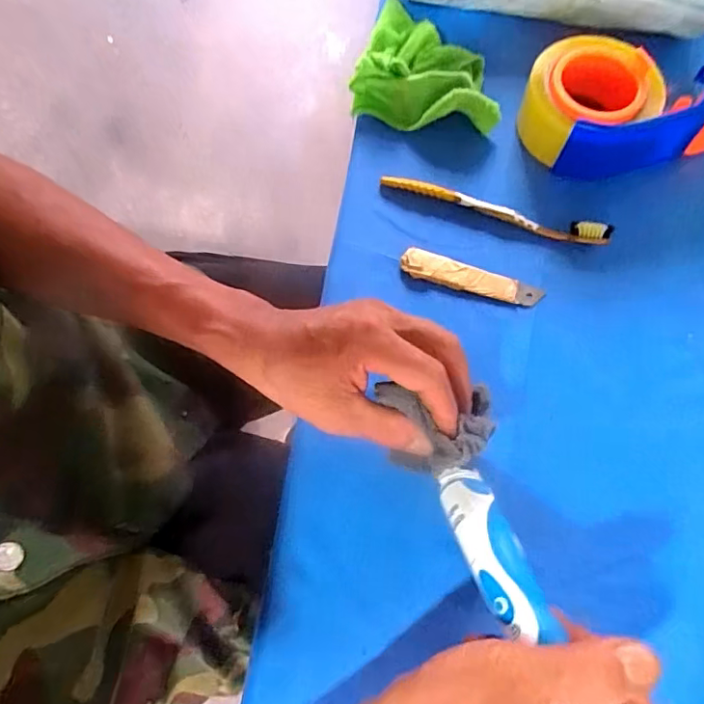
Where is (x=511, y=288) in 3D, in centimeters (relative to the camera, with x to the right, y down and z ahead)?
(12.4, -4.9, 42.8)

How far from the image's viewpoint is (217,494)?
0.48 metres

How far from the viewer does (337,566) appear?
1.215ft

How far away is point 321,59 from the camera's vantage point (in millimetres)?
1330

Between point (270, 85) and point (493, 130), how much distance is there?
101.4 cm

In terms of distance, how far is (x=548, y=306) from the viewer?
1.393ft

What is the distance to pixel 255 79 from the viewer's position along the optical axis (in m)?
1.33

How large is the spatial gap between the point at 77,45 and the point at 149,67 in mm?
197

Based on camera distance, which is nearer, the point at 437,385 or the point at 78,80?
the point at 437,385

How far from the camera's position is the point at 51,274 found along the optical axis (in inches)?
13.03

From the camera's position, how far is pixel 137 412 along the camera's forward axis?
421 mm

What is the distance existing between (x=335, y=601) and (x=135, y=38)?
1509 mm

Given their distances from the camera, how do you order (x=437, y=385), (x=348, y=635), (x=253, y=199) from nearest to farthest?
(x=437, y=385) < (x=348, y=635) < (x=253, y=199)

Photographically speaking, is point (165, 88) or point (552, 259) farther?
point (165, 88)

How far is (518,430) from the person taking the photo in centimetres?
39.7

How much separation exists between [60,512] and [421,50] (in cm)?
46.0

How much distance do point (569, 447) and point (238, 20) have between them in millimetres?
1378

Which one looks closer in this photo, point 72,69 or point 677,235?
point 677,235

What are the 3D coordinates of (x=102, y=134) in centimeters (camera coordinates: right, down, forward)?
(-62.7, -54.7, 138.6)

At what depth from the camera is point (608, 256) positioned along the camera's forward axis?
16.94 inches

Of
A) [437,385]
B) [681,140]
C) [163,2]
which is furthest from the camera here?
[163,2]

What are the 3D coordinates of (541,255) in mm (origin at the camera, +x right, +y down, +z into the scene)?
(150, -77, 435)

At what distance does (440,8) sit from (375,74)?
11.6 centimetres
